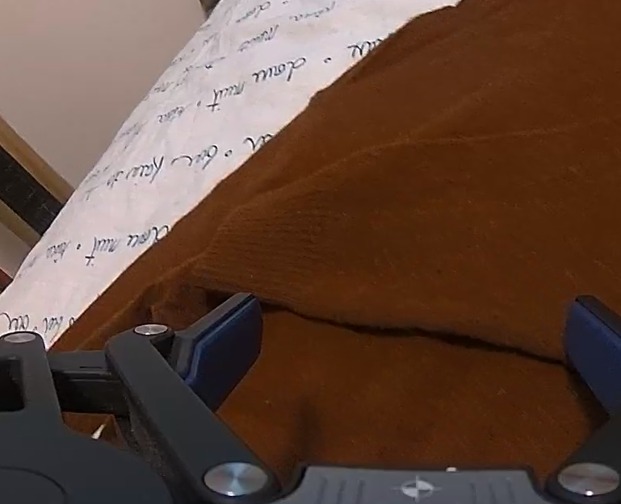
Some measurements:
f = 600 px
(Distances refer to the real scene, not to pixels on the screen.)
> Quick check: how far is pixel x=578, y=173 from pixel x=384, y=418?
around 10.2 centimetres
> Quick check: how far is pixel x=235, y=100 from pixel x=10, y=179?
around 66.7 centimetres
> Quick check: how far is pixel x=506, y=440 from pixel x=360, y=423?
around 5.2 centimetres
> Does the camera see pixel x=578, y=173 from a shorter distance than pixel x=445, y=88?
yes
> Estimate how far from the lens pixel x=360, y=423 is.
around 18.9 centimetres
